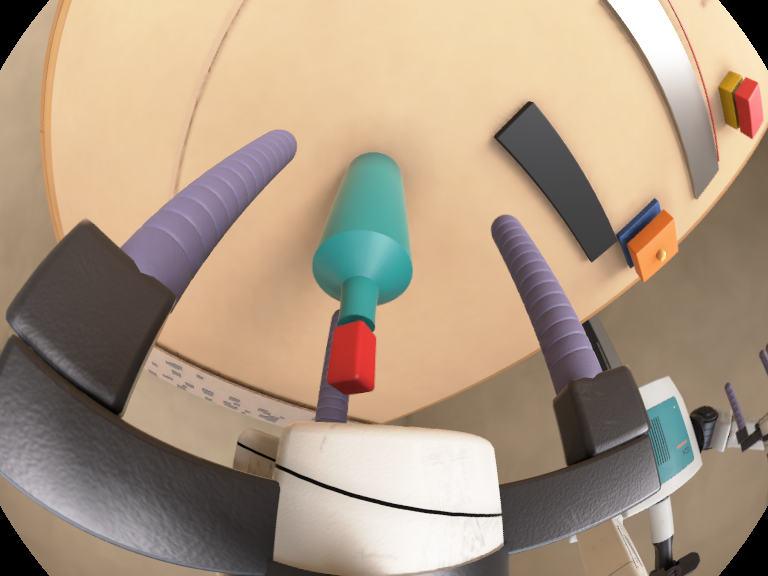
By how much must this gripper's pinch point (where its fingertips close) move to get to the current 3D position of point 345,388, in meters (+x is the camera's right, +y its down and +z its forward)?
(-0.011, 0.065, -0.047)

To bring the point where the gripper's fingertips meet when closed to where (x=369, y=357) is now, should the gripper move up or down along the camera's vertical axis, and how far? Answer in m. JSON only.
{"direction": "down", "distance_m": 0.054}

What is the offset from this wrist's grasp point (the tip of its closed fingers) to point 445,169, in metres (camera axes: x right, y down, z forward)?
(0.058, -0.078, 0.081)

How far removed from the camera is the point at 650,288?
3.726ft

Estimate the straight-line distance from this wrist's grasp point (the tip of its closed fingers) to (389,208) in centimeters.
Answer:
1.6

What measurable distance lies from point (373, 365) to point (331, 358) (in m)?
0.016

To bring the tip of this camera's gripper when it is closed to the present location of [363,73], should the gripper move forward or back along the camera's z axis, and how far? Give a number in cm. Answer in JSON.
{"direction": "forward", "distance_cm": 2.2}

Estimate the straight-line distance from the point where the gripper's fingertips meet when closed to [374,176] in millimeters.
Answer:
54

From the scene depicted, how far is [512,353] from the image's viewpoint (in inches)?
17.33

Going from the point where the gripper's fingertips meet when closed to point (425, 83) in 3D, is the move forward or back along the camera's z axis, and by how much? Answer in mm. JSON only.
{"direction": "forward", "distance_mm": 27}

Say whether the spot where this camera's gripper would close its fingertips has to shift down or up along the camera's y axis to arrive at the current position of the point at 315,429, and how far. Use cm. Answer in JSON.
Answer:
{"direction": "down", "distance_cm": 5.2}

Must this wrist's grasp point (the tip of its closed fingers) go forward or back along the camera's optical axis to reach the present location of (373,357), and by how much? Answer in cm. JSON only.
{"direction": "back", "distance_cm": 3.7}

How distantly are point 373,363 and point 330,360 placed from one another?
0.017 meters

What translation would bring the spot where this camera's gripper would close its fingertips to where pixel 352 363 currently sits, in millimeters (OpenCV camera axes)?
(-8, 55, -48)

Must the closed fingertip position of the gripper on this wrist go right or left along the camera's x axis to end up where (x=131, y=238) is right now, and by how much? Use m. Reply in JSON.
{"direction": "left", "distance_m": 0.044}

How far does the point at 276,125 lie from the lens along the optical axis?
0.188 meters

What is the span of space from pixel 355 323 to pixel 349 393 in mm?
27

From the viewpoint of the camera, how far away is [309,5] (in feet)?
0.374

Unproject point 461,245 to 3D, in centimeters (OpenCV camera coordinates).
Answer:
(8.4, -4.6, 27.8)

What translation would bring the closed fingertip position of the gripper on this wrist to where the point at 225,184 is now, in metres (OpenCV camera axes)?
(-0.036, 0.003, -0.084)
